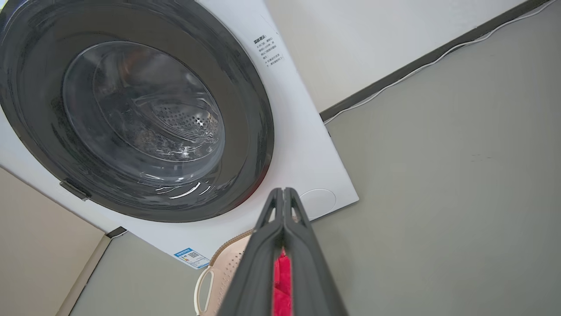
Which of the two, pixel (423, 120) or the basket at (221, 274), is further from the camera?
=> pixel (423, 120)
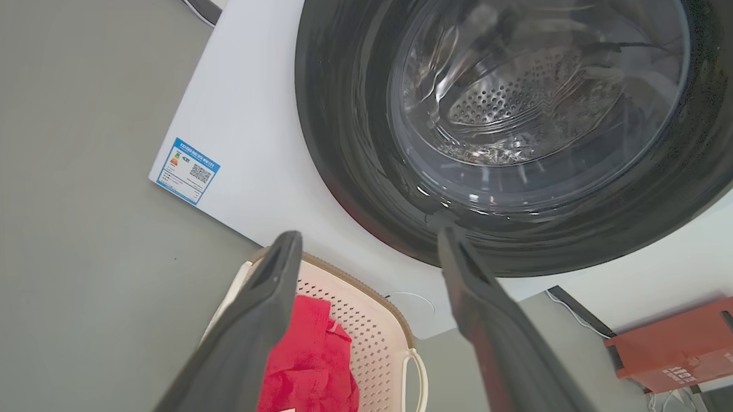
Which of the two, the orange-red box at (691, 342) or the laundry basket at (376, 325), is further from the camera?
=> orange-red box
